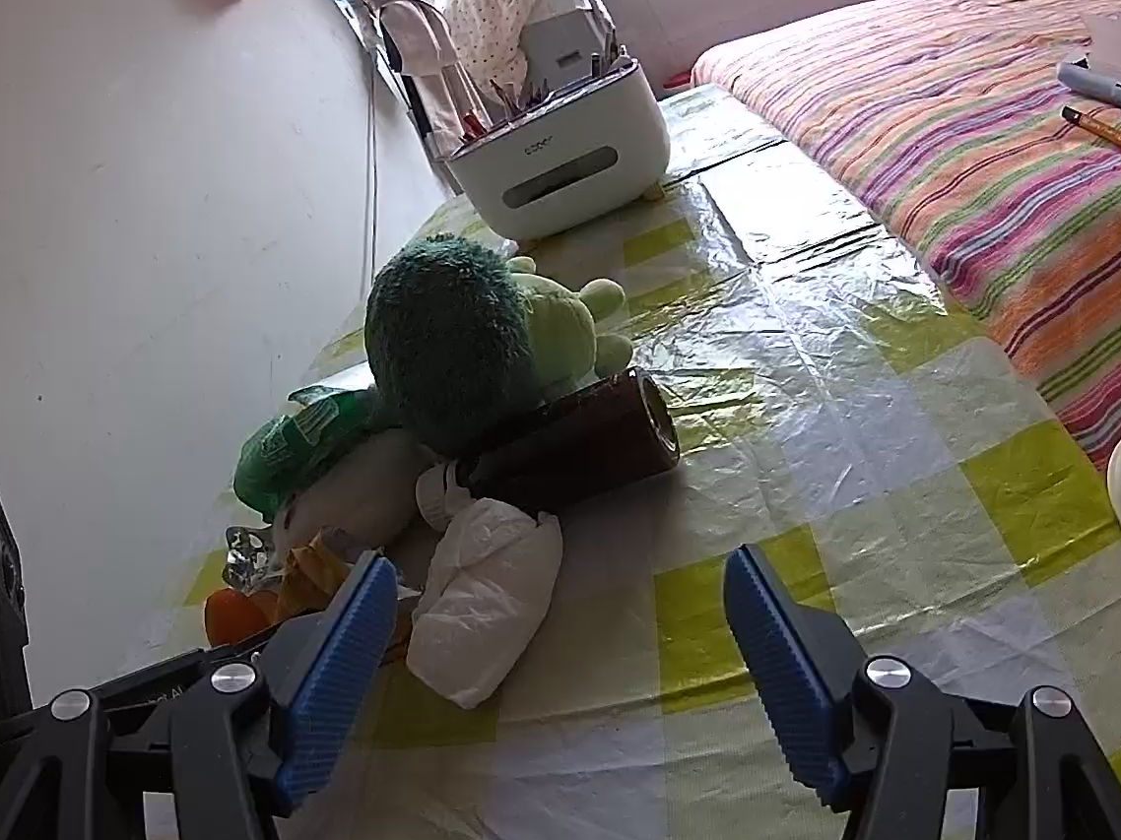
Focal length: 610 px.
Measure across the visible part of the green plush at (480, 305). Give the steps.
Actual span ≈ 8.2 cm
Opposite edges: (444, 235), (534, 407)
Span in the image = √((534 − 444)² + (407 − 235)²) = 194 px
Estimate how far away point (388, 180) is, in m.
1.38
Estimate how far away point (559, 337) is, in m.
0.26
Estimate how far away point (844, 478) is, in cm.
19.4
